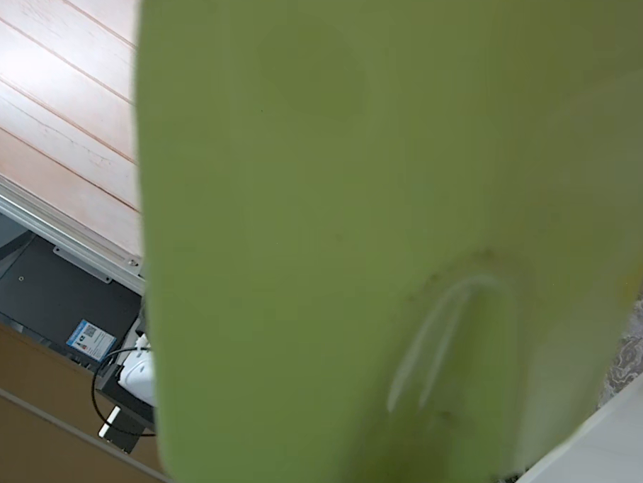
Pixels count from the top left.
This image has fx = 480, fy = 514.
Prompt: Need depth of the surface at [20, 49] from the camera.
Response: ~64.8 centimeters

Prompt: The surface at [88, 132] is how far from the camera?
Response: ~67.4 centimeters

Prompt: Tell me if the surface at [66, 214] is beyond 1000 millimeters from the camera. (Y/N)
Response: N

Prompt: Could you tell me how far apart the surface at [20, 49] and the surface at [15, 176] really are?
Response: ~17.2 centimeters

